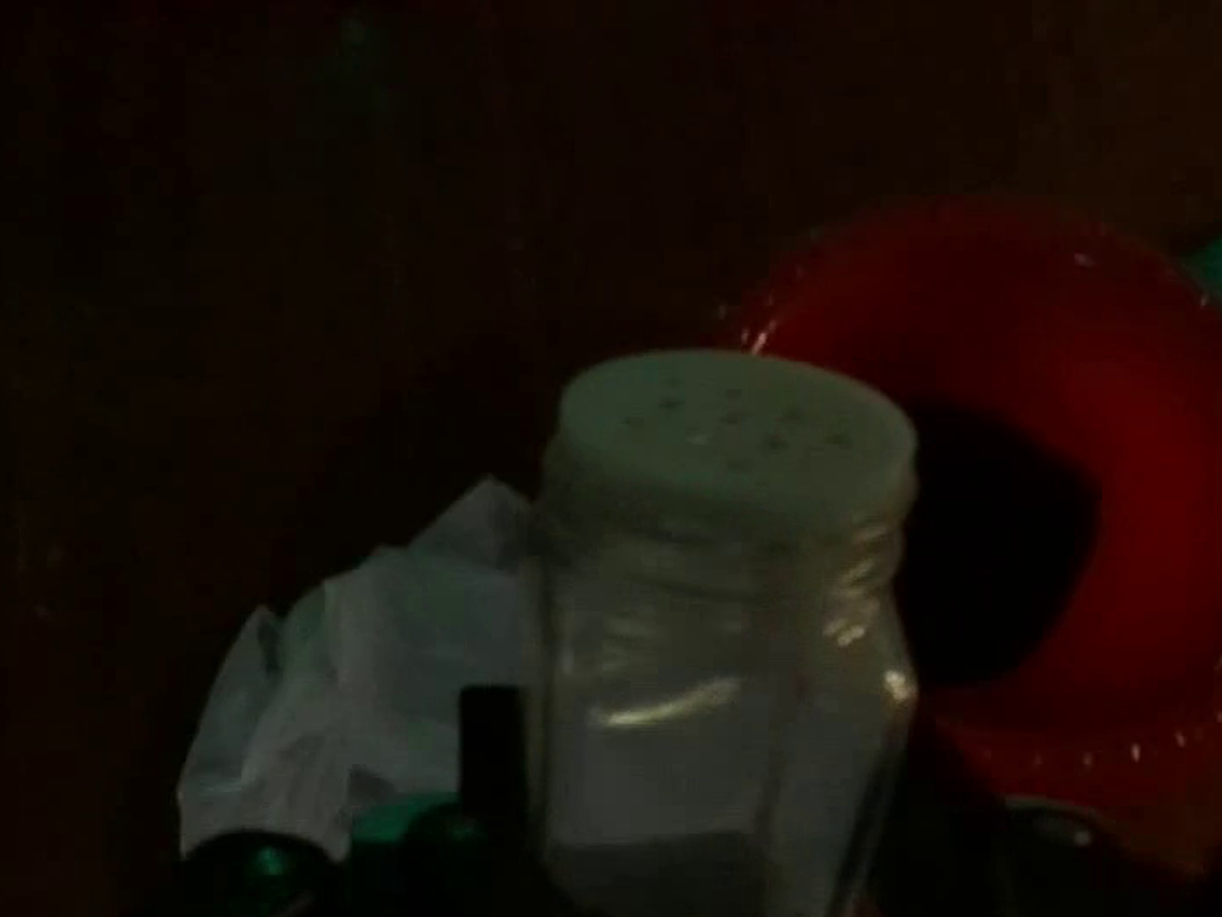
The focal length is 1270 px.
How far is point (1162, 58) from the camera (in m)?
0.380
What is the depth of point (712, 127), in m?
0.371
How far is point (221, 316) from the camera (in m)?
0.353
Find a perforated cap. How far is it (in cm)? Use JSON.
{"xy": [740, 445], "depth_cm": 13.7}
